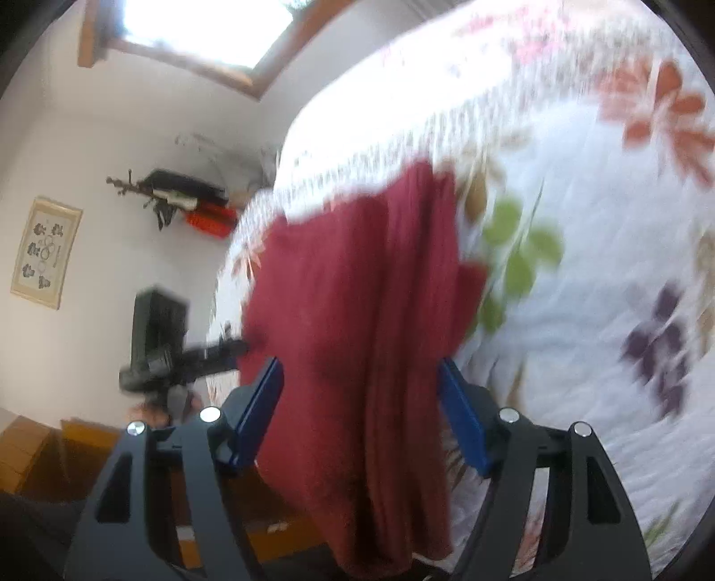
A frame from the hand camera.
1. How far is the point at (170, 114) beyond the point at (516, 275) as seen from the camera? In meters, please. Round it.
1.5 meters.
2. Which has the lower depth value, the point at (558, 296) or the point at (178, 290)?
The point at (558, 296).
3. Is the point at (191, 256) farther from the camera than the point at (457, 266), or is it the other way around?
The point at (191, 256).
4. camera to the point at (194, 250) distance pls
In meters, please. Round it.
2.2 meters.
